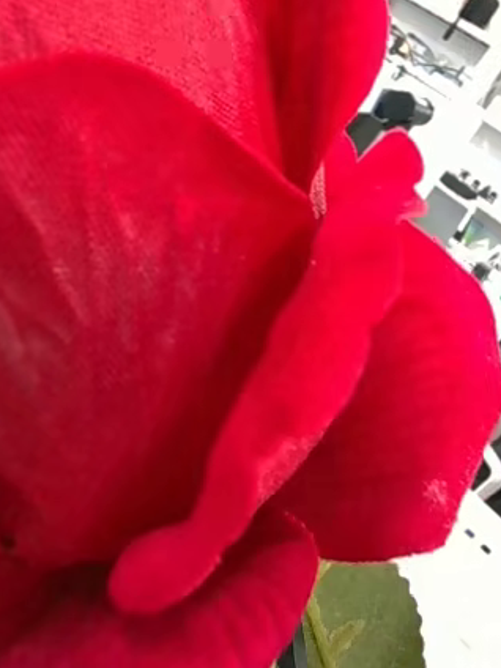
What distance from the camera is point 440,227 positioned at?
9.767 feet

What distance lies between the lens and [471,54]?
4.677m

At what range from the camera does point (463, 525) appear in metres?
0.802

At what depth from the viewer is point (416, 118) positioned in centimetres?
193.6

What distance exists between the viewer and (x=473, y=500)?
800mm

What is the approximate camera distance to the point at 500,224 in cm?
522.1
